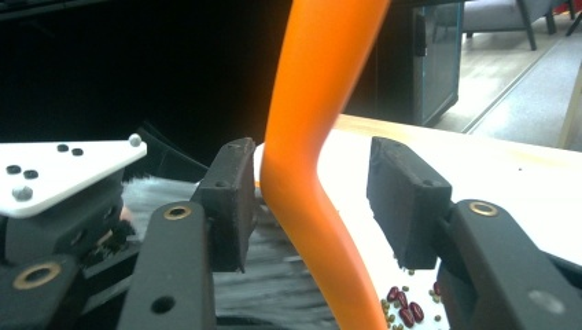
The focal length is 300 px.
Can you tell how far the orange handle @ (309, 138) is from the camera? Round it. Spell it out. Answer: nine centimetres
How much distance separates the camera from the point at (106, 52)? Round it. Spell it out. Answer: ninety-four centimetres
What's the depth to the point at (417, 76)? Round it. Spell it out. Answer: one hundred fifty centimetres
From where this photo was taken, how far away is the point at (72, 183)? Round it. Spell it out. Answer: twelve centimetres
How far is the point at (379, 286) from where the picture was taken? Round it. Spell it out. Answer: twenty-eight centimetres
